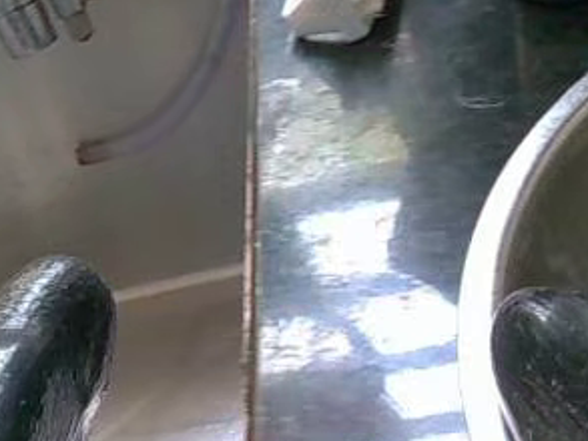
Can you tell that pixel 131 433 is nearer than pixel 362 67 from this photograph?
No

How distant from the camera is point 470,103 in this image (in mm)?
225

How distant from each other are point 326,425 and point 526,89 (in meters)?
0.12

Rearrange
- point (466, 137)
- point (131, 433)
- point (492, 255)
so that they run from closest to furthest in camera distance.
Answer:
point (492, 255) < point (466, 137) < point (131, 433)

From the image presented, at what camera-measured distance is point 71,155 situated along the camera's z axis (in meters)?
0.50

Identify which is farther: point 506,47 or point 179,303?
point 179,303

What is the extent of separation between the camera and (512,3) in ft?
0.85

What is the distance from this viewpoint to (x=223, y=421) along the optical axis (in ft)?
1.52

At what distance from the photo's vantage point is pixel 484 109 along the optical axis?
221mm

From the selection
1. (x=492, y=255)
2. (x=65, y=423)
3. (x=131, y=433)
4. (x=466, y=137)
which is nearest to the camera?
(x=65, y=423)

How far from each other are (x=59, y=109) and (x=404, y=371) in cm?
37.9

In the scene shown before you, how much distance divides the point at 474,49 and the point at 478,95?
0.03 m

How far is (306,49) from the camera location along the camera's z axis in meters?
0.28

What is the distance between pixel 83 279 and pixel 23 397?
0.03 meters

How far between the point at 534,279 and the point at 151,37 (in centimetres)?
35.5

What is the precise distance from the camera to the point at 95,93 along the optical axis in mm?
478

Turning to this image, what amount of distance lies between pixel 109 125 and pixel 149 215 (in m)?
0.07

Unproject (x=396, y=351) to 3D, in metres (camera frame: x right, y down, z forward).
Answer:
(0.020, 0.026, 0.161)

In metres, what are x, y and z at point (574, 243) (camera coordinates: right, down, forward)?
(0.052, 0.004, 0.155)

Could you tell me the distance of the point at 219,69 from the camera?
0.47 meters

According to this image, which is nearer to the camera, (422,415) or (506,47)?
(422,415)

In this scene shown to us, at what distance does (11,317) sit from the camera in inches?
3.08

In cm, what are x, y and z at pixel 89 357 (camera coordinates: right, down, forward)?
(-2.3, 1.6, 8.9)
